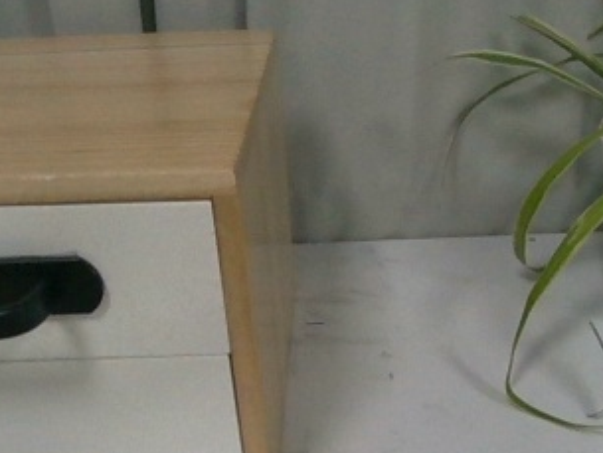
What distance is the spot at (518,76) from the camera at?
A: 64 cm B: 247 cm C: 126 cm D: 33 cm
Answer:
A
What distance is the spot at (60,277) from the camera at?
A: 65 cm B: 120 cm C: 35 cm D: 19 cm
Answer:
C
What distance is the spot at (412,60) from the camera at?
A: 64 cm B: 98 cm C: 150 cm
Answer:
A
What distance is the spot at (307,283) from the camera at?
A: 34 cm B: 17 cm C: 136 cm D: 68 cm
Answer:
D
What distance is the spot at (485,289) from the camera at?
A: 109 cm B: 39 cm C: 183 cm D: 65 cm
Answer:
D
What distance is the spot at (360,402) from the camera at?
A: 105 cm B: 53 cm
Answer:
B
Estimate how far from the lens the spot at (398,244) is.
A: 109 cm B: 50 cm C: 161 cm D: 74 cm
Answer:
D
